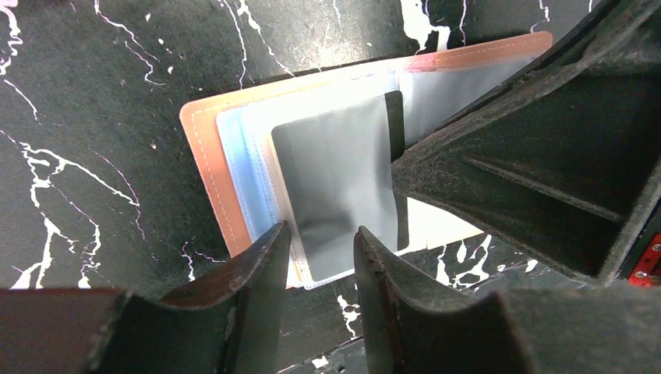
Q1. If I'm looking through this camera, how far away is the grey card located at column 331, row 171, in cm? Use a full sentence.
A1. In this image, the depth of the grey card located at column 331, row 171 is roughly 14 cm.

Q2. Could you estimate how far point column 386, row 234 is from the camera, in cm? Use a full sentence.
A2. From where the picture was taken, point column 386, row 234 is about 17 cm away.

Q3. What is the Euclidean distance between point column 497, row 171 and point column 386, row 234, in cm? Use a full sentence.
A3. The distance of point column 497, row 171 from point column 386, row 234 is about 7 cm.

Q4. Seen from the camera, which is farther off, point column 369, row 178 or point column 497, row 171? Use a full sentence.
A4. Of the two, point column 369, row 178 and point column 497, row 171, the farther is point column 369, row 178.

